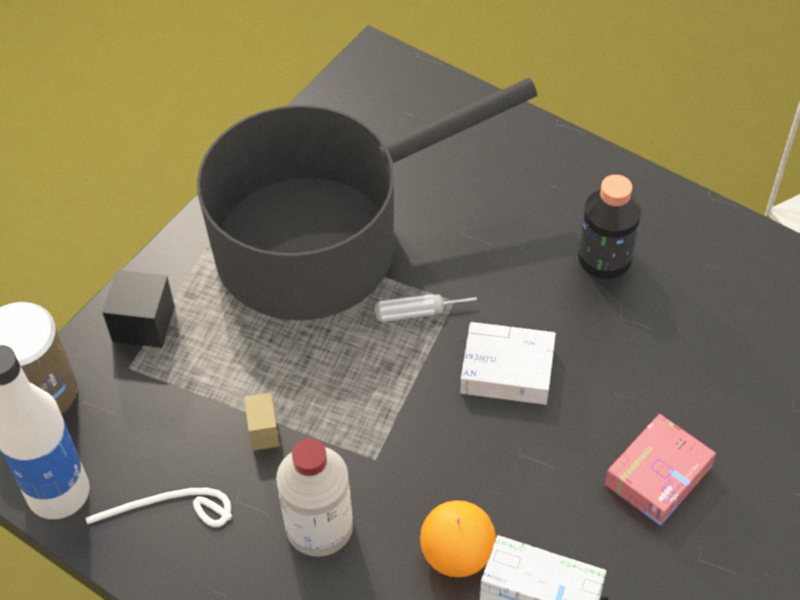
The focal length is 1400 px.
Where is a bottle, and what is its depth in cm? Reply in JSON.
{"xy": [315, 498], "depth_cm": 121.8}
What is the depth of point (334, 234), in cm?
151.4
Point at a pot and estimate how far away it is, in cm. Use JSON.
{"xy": [313, 203], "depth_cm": 154.0}
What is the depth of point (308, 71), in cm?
274.1
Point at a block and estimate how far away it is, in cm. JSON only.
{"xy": [139, 308], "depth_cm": 140.1}
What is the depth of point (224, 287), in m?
1.481
